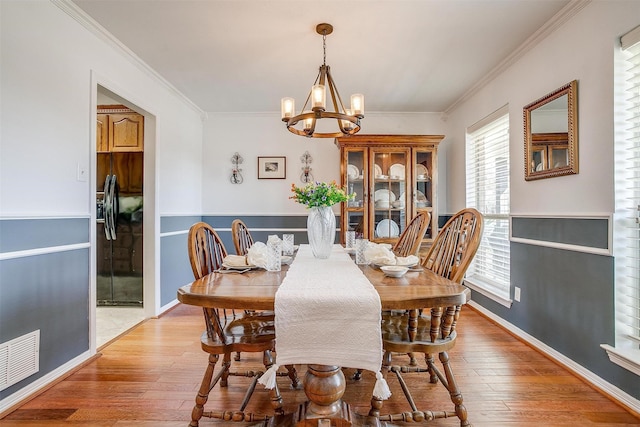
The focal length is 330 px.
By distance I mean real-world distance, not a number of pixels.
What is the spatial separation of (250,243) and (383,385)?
1.62 metres

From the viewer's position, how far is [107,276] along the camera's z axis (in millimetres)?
3449

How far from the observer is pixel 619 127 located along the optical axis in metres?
1.78

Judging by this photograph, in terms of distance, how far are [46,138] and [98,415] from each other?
5.07 ft

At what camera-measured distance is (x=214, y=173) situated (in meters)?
4.23

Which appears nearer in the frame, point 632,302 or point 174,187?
point 632,302

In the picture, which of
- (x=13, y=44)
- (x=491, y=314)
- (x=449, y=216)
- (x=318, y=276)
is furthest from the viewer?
(x=449, y=216)

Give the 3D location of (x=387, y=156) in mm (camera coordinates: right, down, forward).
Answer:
(776, -656, 3773)

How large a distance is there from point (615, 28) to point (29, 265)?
3.44m

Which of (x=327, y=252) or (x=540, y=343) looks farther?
(x=540, y=343)

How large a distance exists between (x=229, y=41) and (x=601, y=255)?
2784mm

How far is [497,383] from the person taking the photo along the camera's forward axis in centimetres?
192

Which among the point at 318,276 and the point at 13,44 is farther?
the point at 13,44

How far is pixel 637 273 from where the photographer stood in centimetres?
174

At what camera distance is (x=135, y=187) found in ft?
10.9

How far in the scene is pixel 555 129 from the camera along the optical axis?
225cm

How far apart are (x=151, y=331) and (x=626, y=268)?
3.30 m

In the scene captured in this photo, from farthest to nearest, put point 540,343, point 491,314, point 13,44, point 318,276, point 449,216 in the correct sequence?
point 449,216
point 491,314
point 540,343
point 13,44
point 318,276

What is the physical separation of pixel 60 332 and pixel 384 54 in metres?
2.97

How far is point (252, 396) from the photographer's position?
5.83 feet

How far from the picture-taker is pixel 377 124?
4.18 metres

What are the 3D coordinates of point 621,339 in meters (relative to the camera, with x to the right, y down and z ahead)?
(1.62, 0.68, 1.76)

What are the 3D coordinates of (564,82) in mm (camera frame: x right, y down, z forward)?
(1616, -866, 2168)
